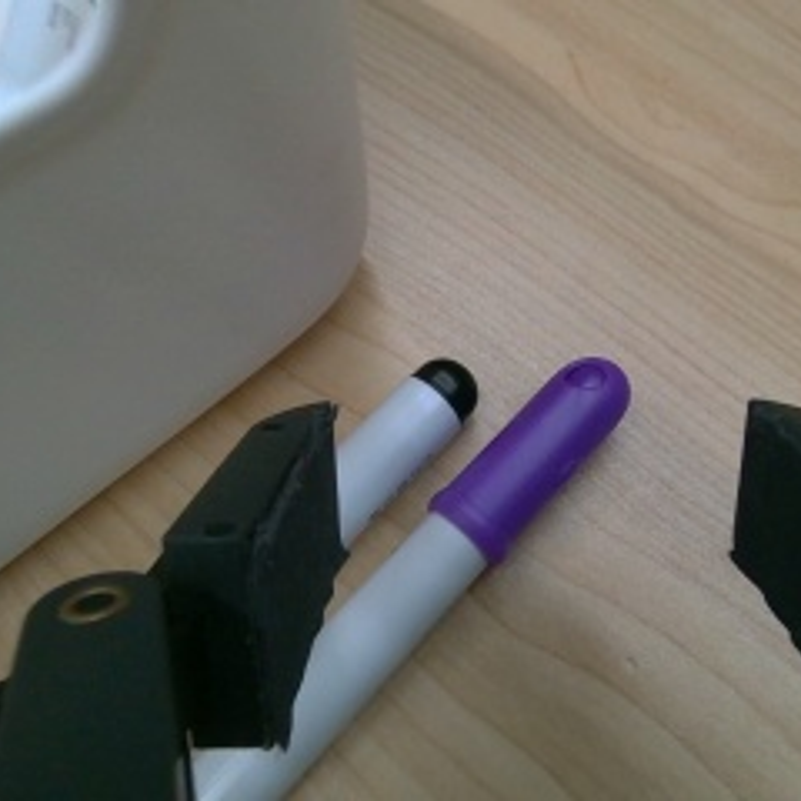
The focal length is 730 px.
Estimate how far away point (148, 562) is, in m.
0.14
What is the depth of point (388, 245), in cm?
17.5
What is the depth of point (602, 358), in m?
0.15
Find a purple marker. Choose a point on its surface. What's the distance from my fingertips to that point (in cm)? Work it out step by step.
Where the fingertips would meet: at (533, 442), depth ≈ 11.2 cm
Purple marker: at (528, 455), depth ≈ 13.8 cm
Ahead = object depth - fingertip depth = 13.8 - 11.2 = 2.6 cm
Right of the fingertips ≈ 0.1 cm
Down from the fingertips ≈ 0.4 cm
Total distance = sqrt(ahead^2 + right^2 + down^2) = sqrt(2.6^2 + 0.1^2 + 0.4^2) = 2.6 cm
